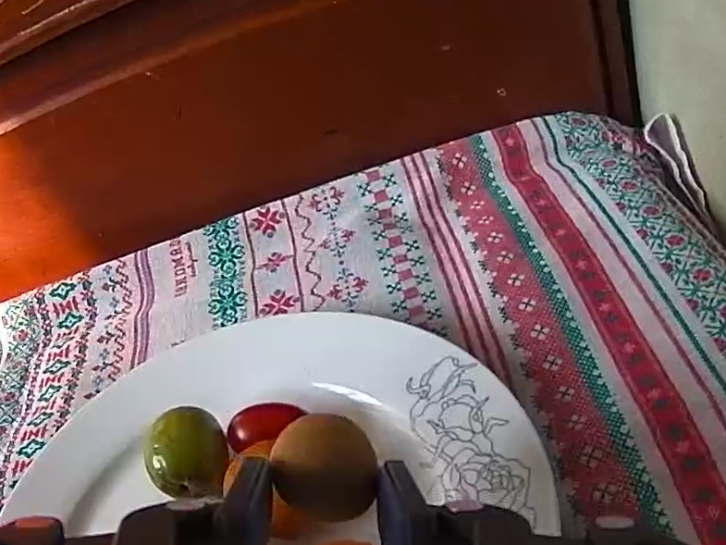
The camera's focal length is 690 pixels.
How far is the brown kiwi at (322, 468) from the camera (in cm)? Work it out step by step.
True span ≈ 2.2 cm
Edge pixels: (322, 414), (322, 522)
Span in the image = 522 - 414 = 108 px
Distance = focal length · true span / span in the image = 690 · 2.2 / 108 = 14.1 cm
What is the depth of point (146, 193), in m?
0.354
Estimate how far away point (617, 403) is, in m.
0.208
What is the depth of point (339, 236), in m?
0.322
